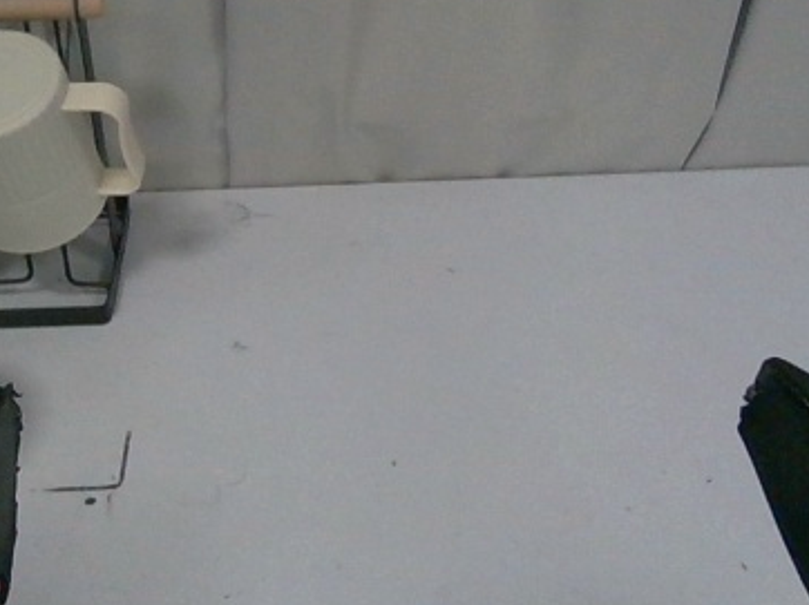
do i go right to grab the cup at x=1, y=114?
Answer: No
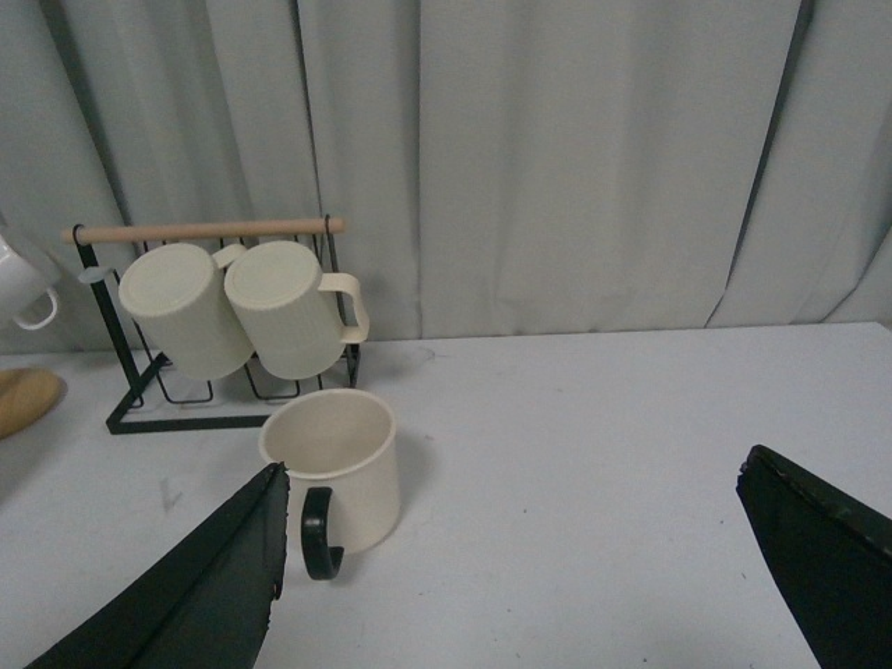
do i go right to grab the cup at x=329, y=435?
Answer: No
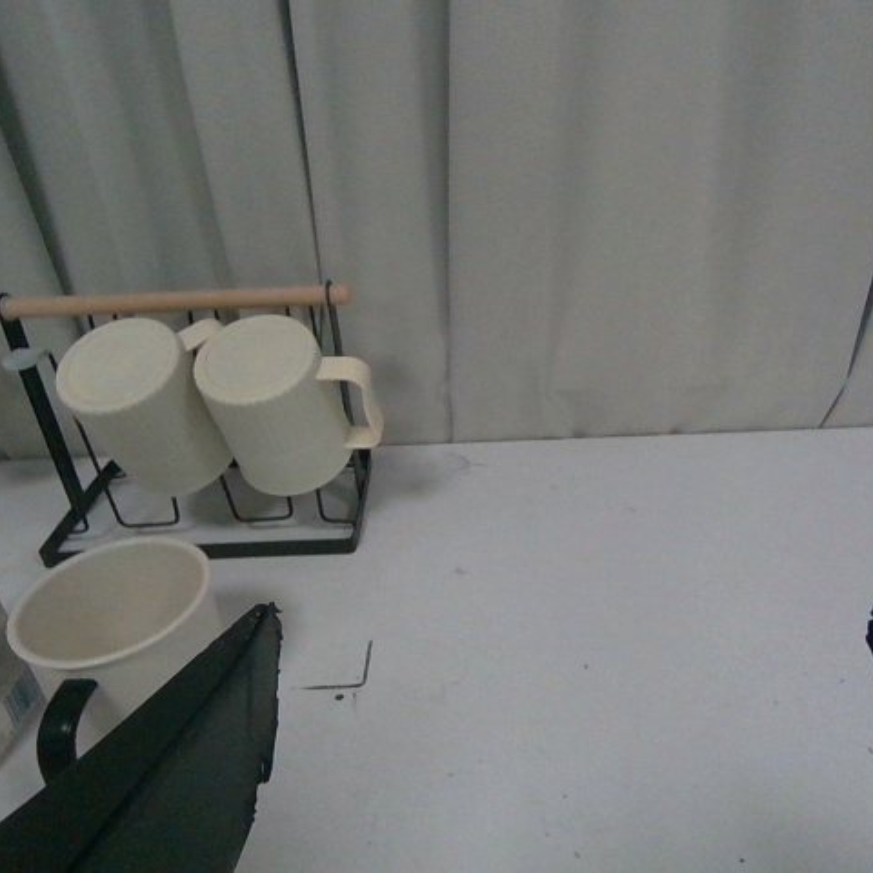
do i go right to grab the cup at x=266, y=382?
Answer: No
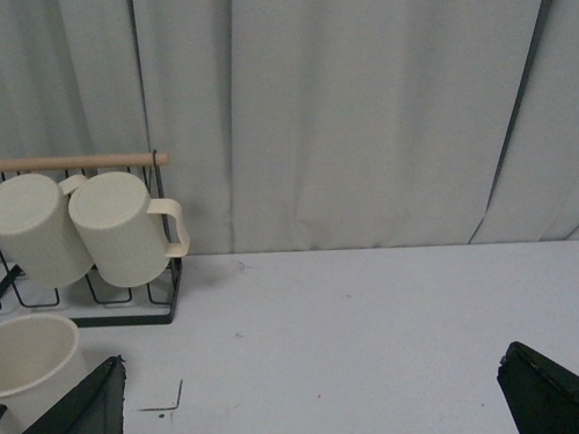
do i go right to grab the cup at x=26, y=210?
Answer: No
